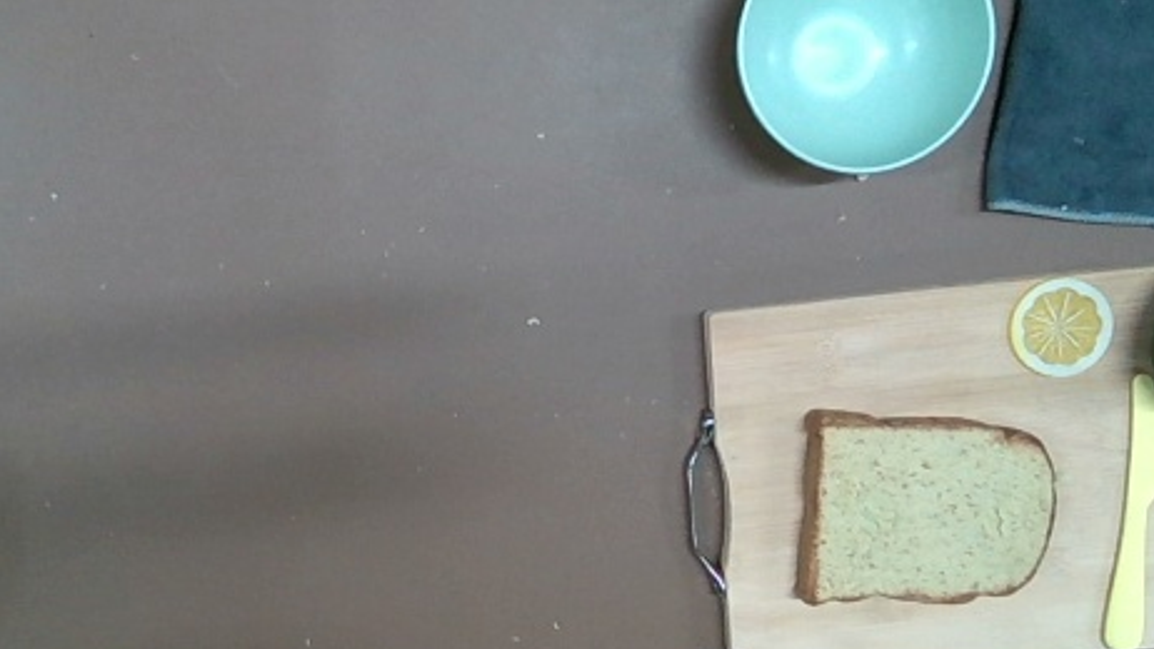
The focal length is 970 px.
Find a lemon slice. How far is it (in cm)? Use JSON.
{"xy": [1060, 328], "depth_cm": 56.2}
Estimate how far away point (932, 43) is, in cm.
52.0
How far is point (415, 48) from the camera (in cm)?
55.2
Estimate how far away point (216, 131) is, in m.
0.561
